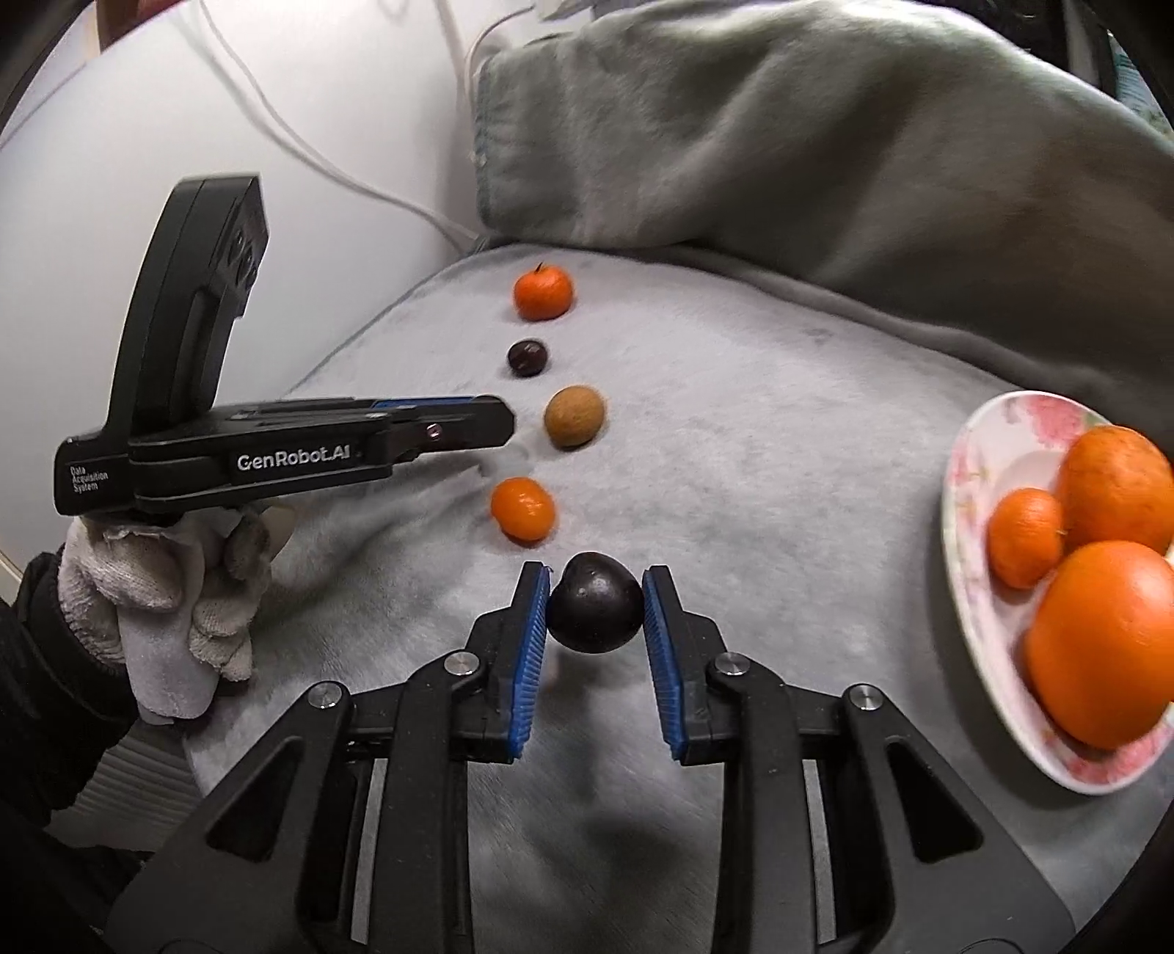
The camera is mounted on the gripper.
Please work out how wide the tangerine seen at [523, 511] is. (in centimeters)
2.3 centimeters
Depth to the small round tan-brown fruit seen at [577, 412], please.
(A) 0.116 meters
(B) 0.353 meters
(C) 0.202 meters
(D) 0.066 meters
C
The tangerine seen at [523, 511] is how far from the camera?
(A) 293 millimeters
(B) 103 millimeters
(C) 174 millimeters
C
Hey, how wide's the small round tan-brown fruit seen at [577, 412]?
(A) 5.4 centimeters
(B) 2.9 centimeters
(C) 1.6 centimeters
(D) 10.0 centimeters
B
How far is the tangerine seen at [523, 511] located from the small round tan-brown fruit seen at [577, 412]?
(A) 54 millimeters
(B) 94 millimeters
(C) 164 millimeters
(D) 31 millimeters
A
